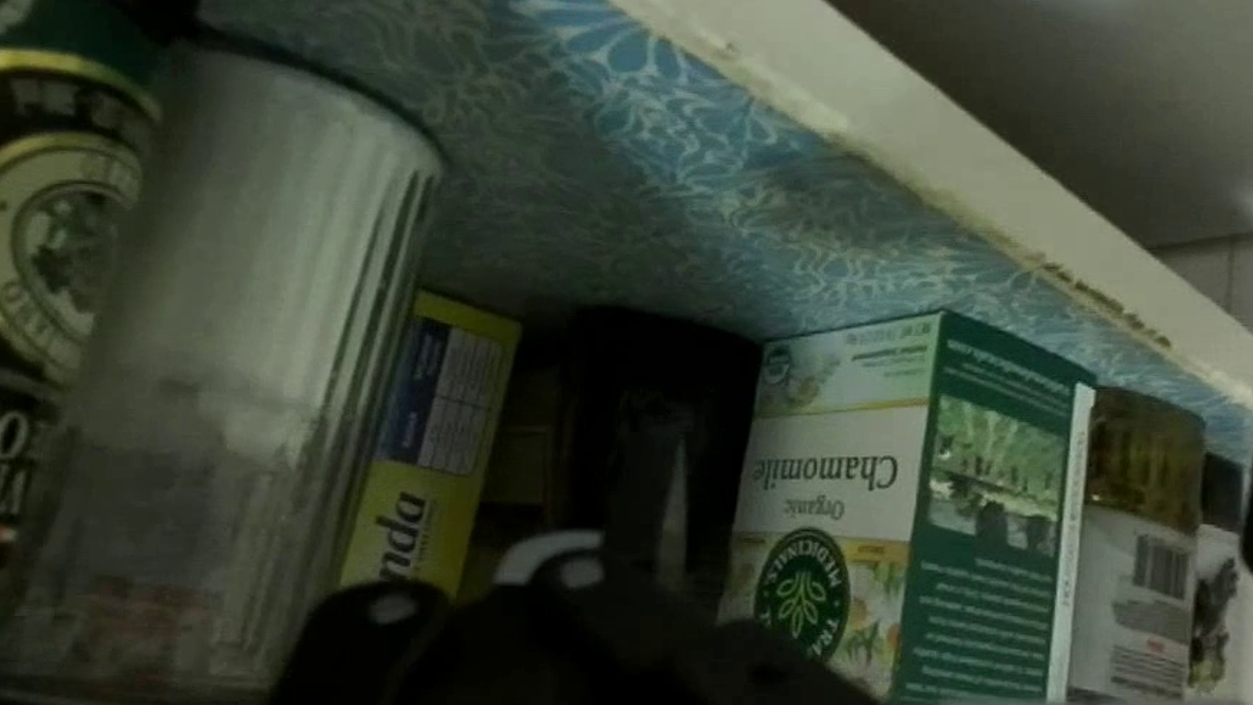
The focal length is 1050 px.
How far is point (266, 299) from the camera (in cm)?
20.1
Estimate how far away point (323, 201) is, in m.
0.208
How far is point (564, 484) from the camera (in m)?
0.332
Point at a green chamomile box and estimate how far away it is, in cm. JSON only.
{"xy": [904, 547], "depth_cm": 27.2}
